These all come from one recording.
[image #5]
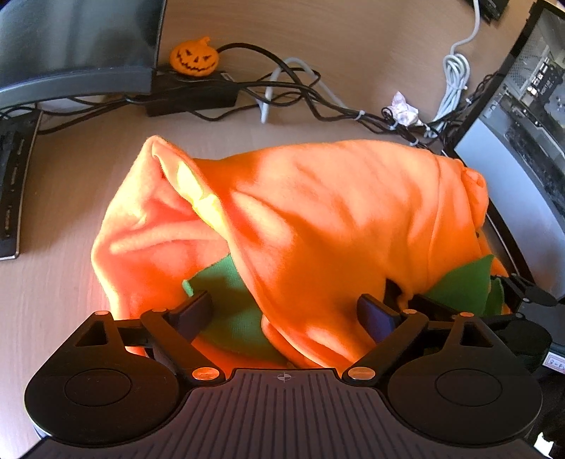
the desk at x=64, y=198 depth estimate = 0.159 meters
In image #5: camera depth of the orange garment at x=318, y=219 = 0.149 meters
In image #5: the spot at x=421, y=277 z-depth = 0.176 meters
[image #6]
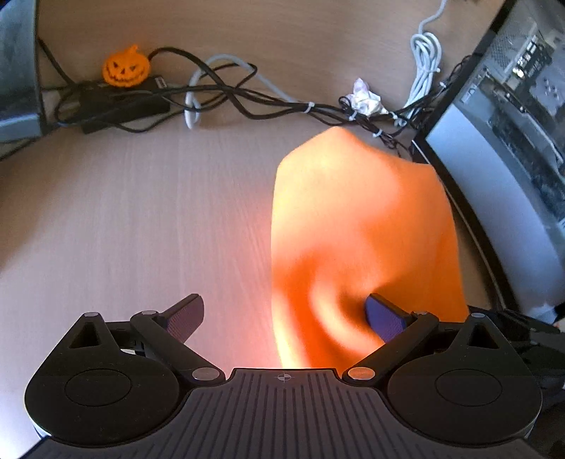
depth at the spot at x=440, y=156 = 0.337 meters
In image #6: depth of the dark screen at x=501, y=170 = 0.247 meters
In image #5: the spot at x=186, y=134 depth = 0.242 meters
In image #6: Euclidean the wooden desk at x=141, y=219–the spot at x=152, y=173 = 0.051 meters
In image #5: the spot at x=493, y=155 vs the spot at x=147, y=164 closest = the spot at x=147, y=164
